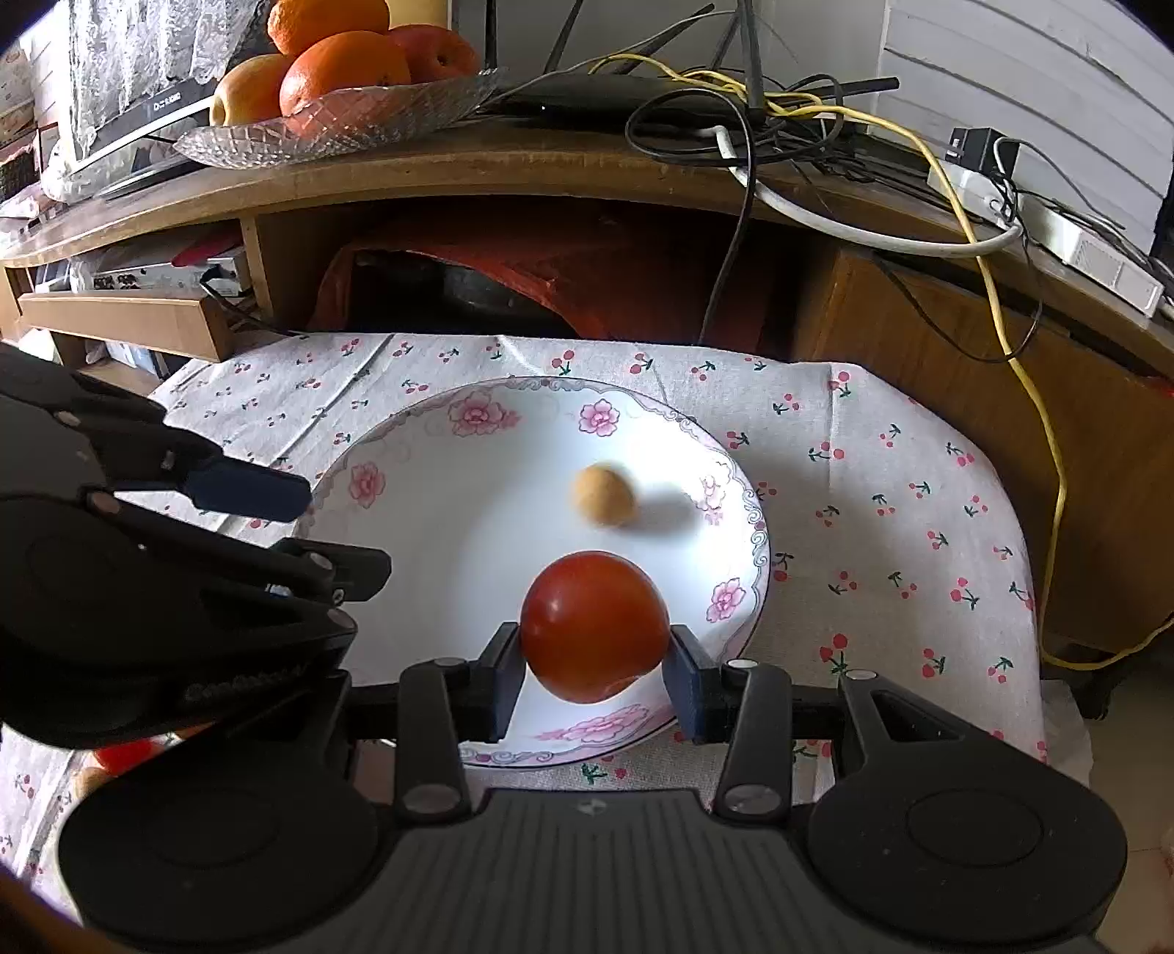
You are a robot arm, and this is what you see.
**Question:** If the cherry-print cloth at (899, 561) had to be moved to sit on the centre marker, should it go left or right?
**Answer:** left

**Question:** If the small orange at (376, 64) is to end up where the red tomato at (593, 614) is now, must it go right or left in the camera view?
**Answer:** right

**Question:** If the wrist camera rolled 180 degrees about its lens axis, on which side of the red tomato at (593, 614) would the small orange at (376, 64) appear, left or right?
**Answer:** right

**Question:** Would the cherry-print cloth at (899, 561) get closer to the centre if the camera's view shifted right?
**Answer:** yes

